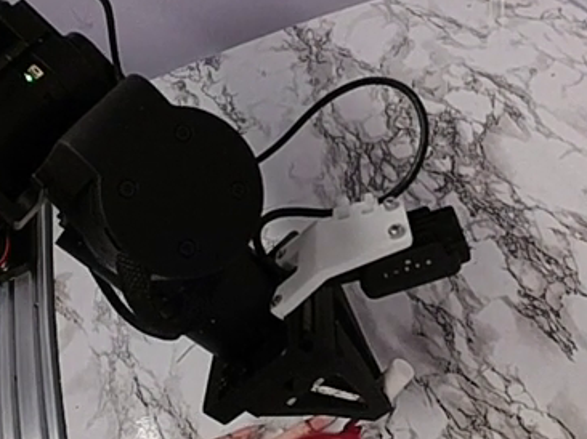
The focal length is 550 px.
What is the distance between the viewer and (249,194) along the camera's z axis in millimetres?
189

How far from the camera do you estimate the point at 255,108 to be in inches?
24.28

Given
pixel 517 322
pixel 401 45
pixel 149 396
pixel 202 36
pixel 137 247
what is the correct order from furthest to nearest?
pixel 202 36, pixel 401 45, pixel 149 396, pixel 517 322, pixel 137 247

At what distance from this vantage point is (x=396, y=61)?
0.620 metres

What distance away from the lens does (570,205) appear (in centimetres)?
44.1

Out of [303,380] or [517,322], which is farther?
[517,322]

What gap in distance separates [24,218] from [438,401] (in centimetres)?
28.8

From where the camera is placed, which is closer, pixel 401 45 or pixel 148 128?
pixel 148 128

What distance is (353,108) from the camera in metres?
0.581

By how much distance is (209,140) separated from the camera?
184 mm

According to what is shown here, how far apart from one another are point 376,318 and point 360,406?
0.377ft

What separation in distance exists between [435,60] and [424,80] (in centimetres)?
4.1

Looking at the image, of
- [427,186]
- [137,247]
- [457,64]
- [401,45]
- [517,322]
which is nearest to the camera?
[137,247]

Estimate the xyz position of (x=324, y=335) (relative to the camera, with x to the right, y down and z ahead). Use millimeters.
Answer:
(15, 56, 262)

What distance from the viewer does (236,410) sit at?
25.7cm

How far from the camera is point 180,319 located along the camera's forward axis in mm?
243

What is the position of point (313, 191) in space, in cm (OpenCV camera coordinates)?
(1.9, -2.6, 51.3)

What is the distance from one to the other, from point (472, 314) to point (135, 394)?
0.270 metres

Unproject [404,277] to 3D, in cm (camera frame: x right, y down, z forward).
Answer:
(5.2, 2.7, 25.5)

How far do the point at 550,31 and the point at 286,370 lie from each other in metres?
0.575

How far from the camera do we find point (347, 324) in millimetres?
303

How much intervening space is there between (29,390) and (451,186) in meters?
0.419
